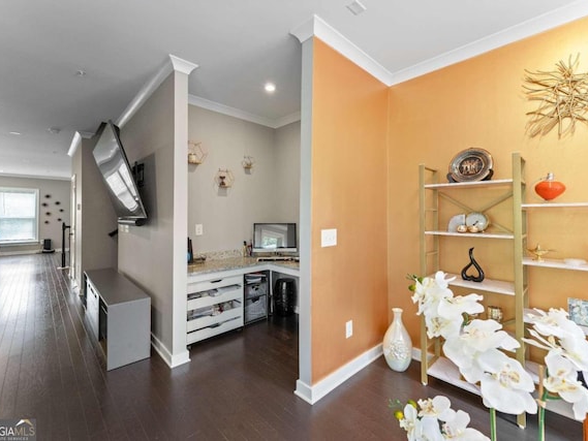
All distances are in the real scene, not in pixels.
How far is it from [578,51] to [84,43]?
3558mm

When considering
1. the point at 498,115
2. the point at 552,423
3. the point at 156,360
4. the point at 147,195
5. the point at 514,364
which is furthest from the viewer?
the point at 147,195

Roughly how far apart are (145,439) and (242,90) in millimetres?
3051

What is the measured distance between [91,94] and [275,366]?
3.46m

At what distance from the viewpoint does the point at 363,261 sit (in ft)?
8.10

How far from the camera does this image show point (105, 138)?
3072 millimetres

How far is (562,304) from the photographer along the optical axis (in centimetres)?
189

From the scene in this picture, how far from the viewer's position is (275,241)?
3683mm

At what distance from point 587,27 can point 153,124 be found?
3540 mm

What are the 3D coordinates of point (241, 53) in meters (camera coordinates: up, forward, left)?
(1.40, 2.37, 0.44)

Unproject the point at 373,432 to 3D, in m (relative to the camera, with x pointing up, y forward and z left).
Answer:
(-1.29, 1.71, -0.49)

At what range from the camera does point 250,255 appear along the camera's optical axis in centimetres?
379

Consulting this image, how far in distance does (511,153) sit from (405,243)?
3.53 feet

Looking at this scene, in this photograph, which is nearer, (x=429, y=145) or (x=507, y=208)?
(x=507, y=208)

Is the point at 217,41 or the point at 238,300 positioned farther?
the point at 238,300

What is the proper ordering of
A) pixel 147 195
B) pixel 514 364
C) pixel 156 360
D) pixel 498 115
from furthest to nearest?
1. pixel 147 195
2. pixel 156 360
3. pixel 498 115
4. pixel 514 364

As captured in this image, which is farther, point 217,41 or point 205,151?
point 205,151

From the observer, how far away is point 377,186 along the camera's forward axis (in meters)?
2.64

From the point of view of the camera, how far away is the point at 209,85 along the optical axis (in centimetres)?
296

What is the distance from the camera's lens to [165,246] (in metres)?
2.63

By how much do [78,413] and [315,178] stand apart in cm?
224

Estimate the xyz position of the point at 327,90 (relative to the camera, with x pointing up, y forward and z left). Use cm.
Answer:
(98, 211, -25)

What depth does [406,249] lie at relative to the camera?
2627 millimetres
